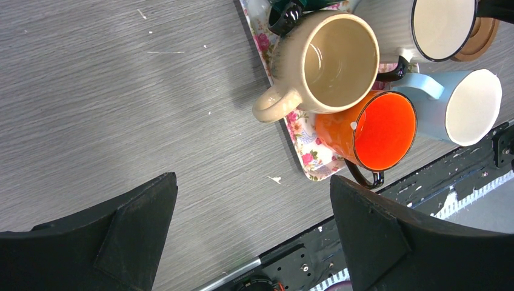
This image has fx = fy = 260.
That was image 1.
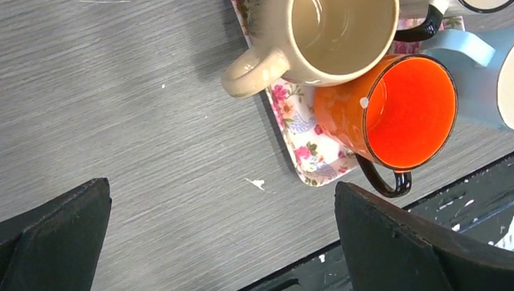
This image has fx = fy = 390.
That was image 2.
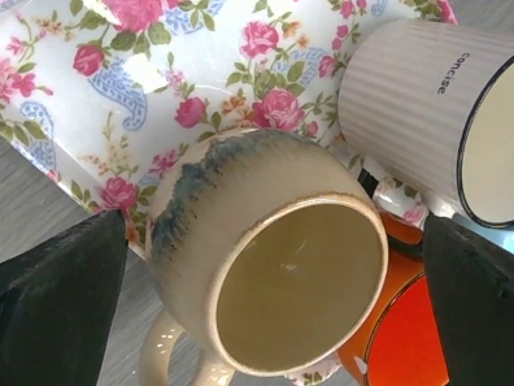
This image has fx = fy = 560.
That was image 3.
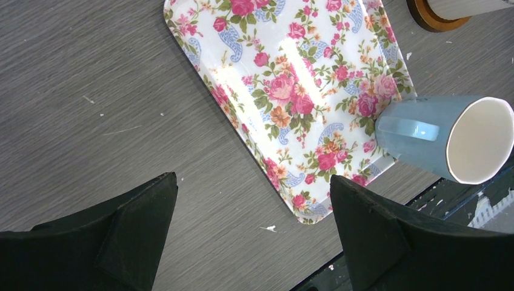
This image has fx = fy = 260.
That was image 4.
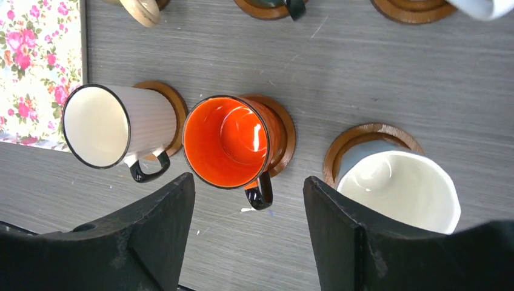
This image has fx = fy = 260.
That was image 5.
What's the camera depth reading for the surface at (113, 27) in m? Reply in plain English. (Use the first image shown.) 0.255 m or so.
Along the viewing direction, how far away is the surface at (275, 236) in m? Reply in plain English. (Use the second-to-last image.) That's 0.335 m.
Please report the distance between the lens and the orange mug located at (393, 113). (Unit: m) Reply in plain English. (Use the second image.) 0.362 m, roughly.
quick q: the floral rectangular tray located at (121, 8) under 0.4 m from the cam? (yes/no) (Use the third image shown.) yes
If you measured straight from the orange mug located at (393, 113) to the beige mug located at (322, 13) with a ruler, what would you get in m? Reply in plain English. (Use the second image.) ~0.113 m
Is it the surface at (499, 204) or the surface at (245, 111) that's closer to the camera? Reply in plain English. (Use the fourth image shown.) The surface at (245, 111).
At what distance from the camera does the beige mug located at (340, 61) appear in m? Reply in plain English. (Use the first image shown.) About 0.284 m from the camera.
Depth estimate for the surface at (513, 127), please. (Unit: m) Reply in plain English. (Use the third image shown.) It's about 0.254 m away.
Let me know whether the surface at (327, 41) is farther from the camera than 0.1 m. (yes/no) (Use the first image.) yes
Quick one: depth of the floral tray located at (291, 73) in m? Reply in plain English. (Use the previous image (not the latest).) Roughly 0.290 m from the viewpoint.
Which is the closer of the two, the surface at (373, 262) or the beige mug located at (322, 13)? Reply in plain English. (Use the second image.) Pretty sure it's the surface at (373, 262).
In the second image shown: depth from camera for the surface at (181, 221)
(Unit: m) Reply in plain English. About 0.351 m.
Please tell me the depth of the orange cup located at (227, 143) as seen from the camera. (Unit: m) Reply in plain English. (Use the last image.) Looks like 0.327 m.
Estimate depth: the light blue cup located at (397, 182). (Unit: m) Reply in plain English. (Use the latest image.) The depth is 0.286 m.
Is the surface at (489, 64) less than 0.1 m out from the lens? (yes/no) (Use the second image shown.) no
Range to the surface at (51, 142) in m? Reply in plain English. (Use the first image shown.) I'd estimate 0.262 m.
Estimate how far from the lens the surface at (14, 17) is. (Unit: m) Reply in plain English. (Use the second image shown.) It's about 0.266 m away.
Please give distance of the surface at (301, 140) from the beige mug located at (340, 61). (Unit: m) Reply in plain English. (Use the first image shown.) ~0.112 m
